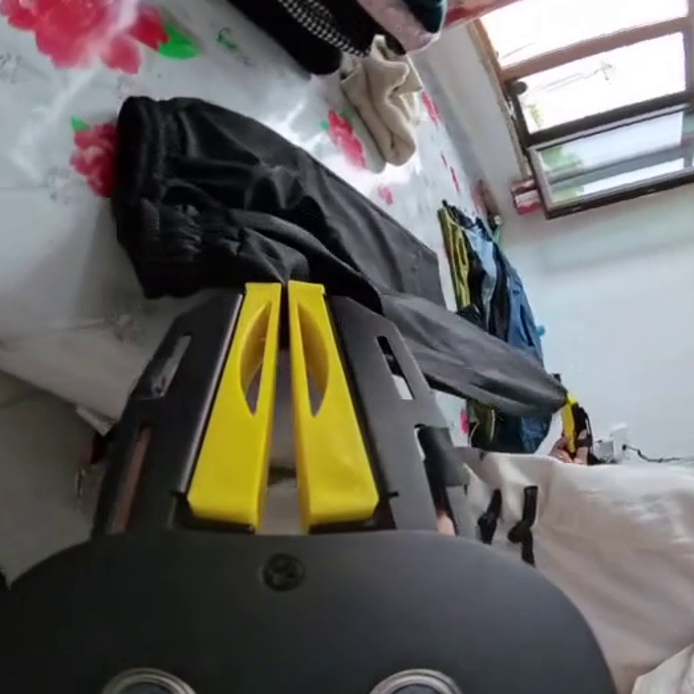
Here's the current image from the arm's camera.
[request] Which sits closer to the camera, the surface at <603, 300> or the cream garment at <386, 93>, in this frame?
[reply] cream garment at <386, 93>
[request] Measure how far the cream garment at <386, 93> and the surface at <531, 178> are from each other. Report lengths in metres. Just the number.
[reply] 2.52
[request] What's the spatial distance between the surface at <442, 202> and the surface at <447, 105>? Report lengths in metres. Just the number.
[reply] 1.40
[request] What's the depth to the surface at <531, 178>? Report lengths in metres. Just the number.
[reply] 2.74
